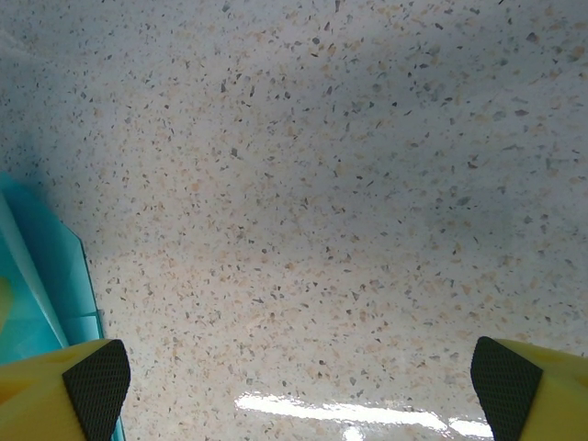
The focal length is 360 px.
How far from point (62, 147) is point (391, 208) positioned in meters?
0.199

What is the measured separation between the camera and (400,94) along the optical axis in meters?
0.136

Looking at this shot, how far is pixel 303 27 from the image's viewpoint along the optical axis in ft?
0.495

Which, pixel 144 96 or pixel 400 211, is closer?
pixel 400 211

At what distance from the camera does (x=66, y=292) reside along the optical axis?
0.709 ft

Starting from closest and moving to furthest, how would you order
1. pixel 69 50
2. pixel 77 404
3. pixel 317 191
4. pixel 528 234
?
1. pixel 77 404
2. pixel 528 234
3. pixel 317 191
4. pixel 69 50

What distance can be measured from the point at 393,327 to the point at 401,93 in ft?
0.293

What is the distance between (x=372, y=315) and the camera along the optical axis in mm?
141

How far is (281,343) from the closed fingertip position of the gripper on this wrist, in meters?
0.068

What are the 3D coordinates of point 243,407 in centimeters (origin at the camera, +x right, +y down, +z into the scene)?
(-2.4, 8.5, 16.6)

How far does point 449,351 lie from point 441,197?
5.6 cm

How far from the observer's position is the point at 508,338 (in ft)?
0.402

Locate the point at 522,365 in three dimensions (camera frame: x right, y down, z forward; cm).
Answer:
(4.7, 2.9, 7.3)

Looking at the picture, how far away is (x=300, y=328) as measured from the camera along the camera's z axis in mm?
154

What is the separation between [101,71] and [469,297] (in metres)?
0.218

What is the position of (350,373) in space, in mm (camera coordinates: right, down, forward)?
(22, 61, 146)

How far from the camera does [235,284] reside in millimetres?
167

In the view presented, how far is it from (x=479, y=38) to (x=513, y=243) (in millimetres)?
72

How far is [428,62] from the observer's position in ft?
0.430

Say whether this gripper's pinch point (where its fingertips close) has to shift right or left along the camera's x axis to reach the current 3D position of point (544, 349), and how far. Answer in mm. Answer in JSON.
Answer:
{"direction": "right", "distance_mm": 55}

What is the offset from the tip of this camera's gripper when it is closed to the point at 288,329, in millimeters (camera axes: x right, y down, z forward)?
(-5, 11, 63)

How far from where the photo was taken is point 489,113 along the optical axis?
124mm

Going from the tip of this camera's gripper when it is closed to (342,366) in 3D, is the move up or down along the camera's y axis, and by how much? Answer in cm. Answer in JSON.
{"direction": "down", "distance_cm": 2.3}

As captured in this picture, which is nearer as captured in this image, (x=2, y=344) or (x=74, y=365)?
(x=74, y=365)

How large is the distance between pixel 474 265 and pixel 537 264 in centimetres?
1.9

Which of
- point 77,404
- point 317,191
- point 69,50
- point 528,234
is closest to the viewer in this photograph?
point 77,404

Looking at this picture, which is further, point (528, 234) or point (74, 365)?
point (528, 234)
